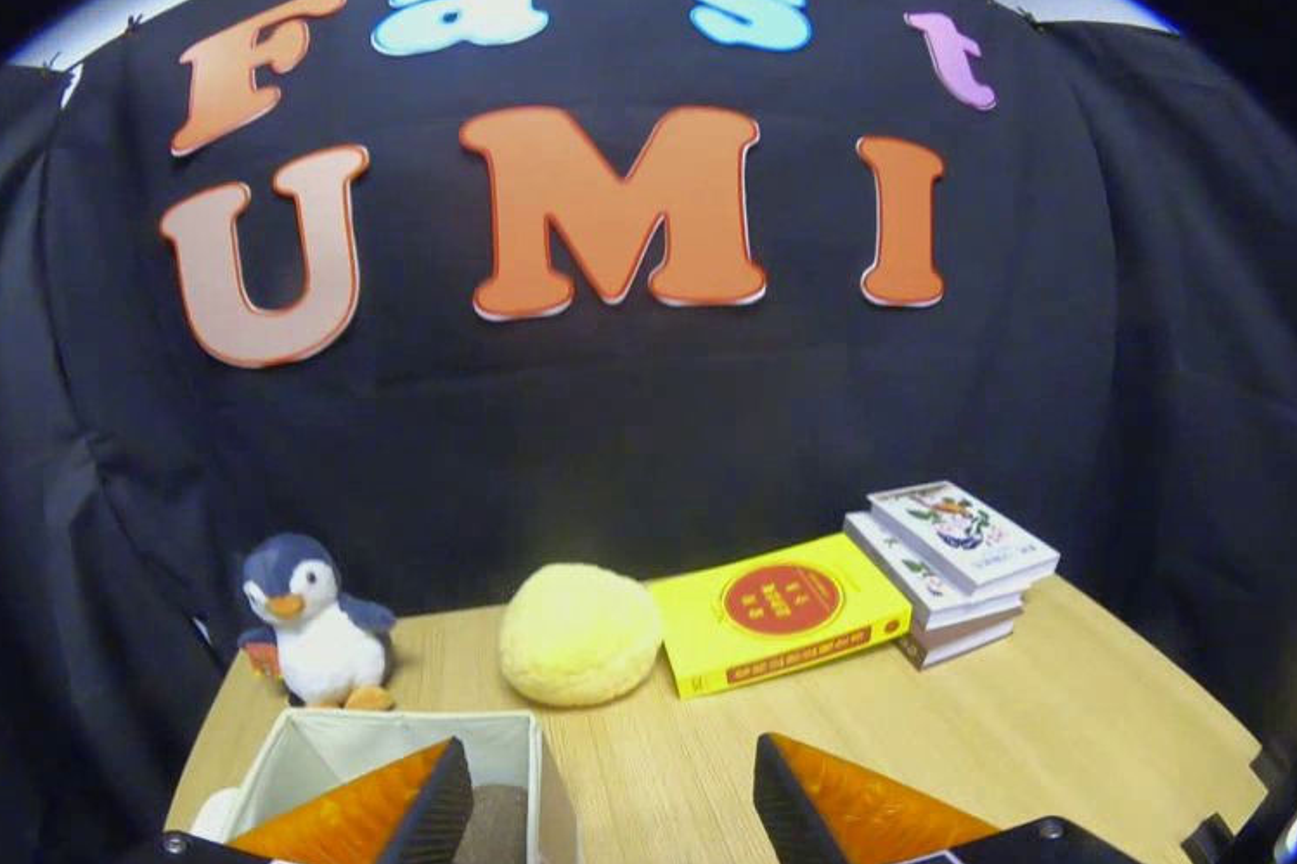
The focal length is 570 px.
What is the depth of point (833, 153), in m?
0.558
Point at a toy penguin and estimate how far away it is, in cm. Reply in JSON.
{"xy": [324, 631], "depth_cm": 49.8}
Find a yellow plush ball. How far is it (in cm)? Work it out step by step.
Position in the image: (577, 636)
Edge pixels: (499, 634), (660, 634)
Size in the image = 660 − 499 = 161 px
True size ≈ 15.1 cm
Distance = focal length × true size / size in the image = 570 × 15.1 / 161 = 53.5 cm
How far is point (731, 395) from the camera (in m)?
0.714
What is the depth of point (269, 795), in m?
0.287
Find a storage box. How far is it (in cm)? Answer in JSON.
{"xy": [324, 748], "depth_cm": 35.9}
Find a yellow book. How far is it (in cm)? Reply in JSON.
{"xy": [800, 605], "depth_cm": 58.3}
